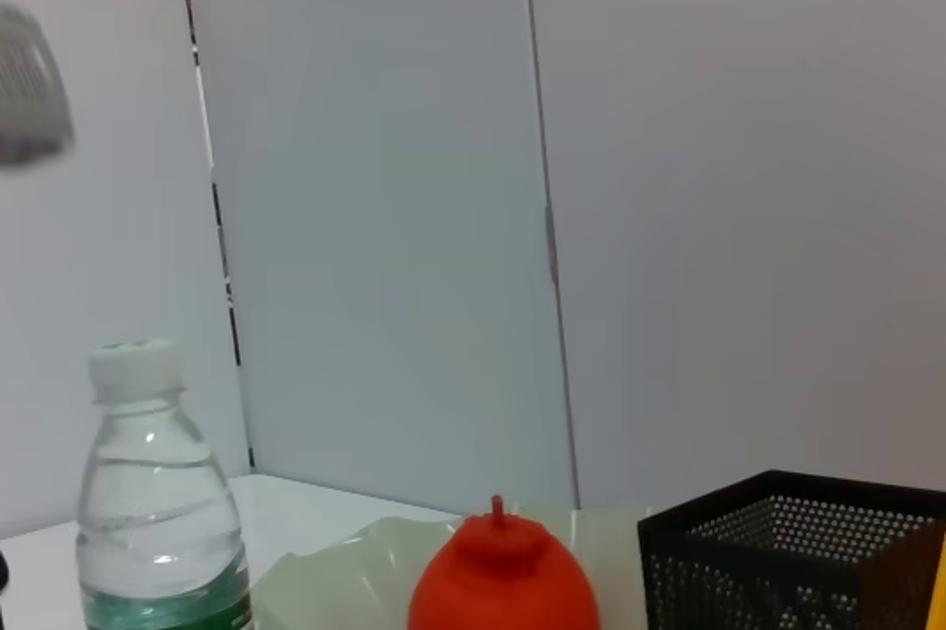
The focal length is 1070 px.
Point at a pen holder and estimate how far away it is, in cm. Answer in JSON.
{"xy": [796, 625], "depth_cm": 29.2}
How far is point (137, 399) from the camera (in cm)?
38.0
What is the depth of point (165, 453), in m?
0.386
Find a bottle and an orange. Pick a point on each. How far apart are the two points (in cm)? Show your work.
Bottle: pixel (163, 565), depth ≈ 37.7 cm
Orange: pixel (503, 618), depth ≈ 45.6 cm
Gap in the image plane ≈ 13.3 cm
Depth gap = 45.6 - 37.7 = 7.9 cm
Distance = sqrt(gap in the image plane^2 + depth gap^2) = sqrt(13.3^2 + 7.9^2) = 15.5 cm
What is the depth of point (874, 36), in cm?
48.4
